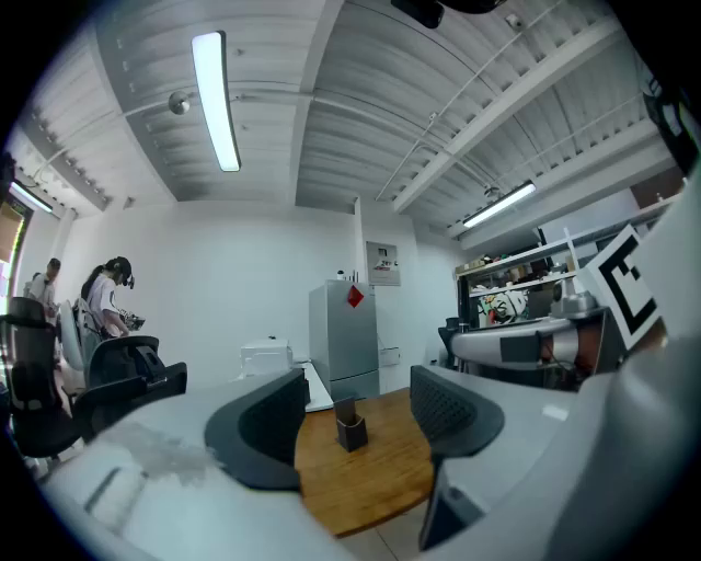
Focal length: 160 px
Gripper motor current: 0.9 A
(1) Does the gap between the lens and the dark brown box-shaped pen holder seen at [351, 428] exceed 0.3 meters? Yes or no?
Solution: yes
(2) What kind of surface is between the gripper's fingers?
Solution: A brown wooden tabletop.
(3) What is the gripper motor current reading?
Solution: 0.9 A
(4) What is the depth value of the spot at pixel [344, 431]? Answer in a sentence.
Solution: That's 0.42 meters.
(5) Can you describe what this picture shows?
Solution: A wide-angle view from a robot gripper shows its two dark fingers over a wooden surface with a small dark box-shaped holder, in a white-walled room with a fridge, office chairs, shelves and two people.
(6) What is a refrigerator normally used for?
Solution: It is used to keep food and drinks cold.
